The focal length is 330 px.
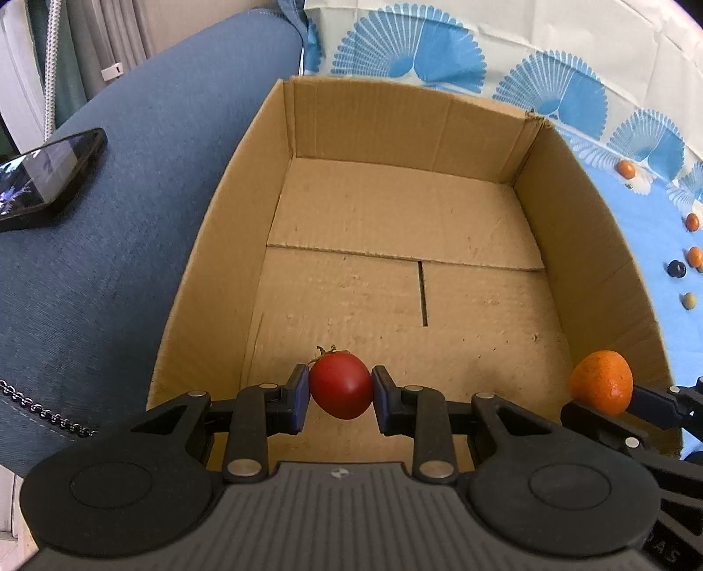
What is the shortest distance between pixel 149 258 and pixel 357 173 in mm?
234

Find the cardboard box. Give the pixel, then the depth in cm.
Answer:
(396, 272), 27.7 cm

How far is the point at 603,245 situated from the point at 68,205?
0.374 m

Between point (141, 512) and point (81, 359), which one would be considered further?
point (81, 359)

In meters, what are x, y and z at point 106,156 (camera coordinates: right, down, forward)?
(-0.156, -0.092, 0.161)

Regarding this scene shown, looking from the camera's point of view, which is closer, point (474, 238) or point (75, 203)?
point (75, 203)

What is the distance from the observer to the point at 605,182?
414mm

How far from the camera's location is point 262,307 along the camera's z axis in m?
0.251

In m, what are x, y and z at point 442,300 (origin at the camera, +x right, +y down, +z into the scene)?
(0.083, 0.005, 0.264)

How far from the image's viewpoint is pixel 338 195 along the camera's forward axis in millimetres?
316

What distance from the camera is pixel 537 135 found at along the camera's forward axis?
27.9cm

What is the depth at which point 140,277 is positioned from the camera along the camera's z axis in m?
0.171

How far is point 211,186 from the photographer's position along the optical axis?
0.779ft

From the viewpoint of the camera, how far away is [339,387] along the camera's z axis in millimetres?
137

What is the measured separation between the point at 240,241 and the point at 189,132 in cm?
10.5

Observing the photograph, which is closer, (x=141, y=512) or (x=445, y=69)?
(x=141, y=512)

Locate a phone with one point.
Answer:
[44,180]

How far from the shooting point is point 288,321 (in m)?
0.246

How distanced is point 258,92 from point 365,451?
360mm
